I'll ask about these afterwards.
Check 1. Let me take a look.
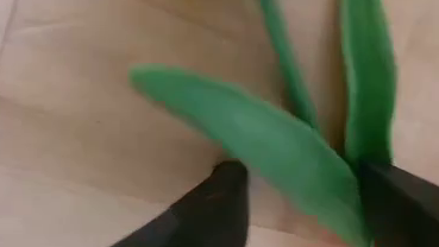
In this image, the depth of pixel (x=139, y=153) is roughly 0.09m.
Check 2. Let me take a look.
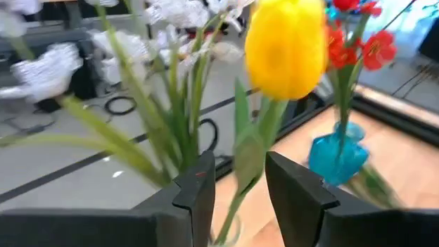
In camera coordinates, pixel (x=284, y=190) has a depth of 0.08m.
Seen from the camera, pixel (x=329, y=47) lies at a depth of 0.27m.
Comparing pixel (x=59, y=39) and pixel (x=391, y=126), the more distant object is pixel (x=59, y=39).
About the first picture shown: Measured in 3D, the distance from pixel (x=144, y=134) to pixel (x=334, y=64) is 0.05m.
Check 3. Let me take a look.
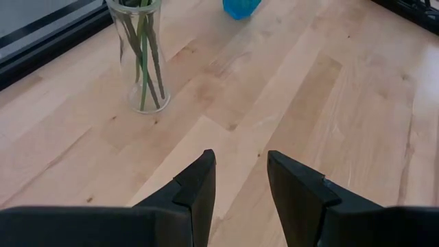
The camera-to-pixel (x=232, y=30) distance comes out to 0.40m.
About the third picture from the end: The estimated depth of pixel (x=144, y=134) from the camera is 0.09m.
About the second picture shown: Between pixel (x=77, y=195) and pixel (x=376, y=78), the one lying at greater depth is pixel (x=376, y=78).
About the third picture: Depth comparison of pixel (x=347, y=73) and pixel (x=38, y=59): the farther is pixel (x=347, y=73).
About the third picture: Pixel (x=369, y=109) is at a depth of 0.37m.
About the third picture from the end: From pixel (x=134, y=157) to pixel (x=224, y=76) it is 0.03m.
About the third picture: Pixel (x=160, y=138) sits 0.28m from the camera.
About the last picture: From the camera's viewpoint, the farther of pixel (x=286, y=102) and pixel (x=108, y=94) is pixel (x=286, y=102).
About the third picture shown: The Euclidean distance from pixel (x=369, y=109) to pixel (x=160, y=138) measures 0.34m.
